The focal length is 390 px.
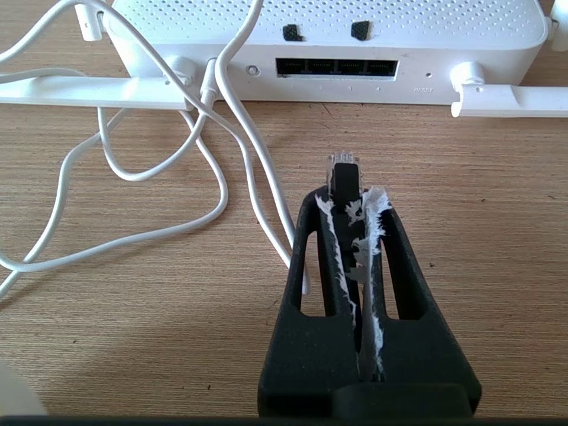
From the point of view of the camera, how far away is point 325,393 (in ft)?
0.22

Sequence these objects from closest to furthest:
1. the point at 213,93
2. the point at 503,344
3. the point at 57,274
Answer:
the point at 503,344
the point at 57,274
the point at 213,93

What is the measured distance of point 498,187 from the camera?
159mm

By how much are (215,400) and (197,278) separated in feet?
0.14

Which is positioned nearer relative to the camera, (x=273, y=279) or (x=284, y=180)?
(x=273, y=279)

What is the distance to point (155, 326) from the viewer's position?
0.460ft

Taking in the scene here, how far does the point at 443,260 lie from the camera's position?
147mm

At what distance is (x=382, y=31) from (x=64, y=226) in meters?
0.16

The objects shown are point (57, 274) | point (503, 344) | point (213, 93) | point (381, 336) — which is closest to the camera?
point (381, 336)

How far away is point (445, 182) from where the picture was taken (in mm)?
164

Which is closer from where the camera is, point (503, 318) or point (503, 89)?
point (503, 318)

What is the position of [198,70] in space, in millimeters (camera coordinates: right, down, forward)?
(-40, -67, 185)

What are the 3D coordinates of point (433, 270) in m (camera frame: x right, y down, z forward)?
(0.059, 0.023, 0.146)

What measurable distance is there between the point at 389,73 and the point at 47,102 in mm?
157

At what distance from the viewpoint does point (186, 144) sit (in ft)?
0.57

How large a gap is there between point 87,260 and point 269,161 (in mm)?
83

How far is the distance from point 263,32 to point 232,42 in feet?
0.05

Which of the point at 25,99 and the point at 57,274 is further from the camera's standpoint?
the point at 25,99

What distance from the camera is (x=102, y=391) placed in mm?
133

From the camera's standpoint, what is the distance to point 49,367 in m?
0.14

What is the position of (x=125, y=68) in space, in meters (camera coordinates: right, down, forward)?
(-0.085, -0.078, 0.215)

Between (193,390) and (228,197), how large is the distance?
7.5 cm

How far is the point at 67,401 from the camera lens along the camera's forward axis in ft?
0.44
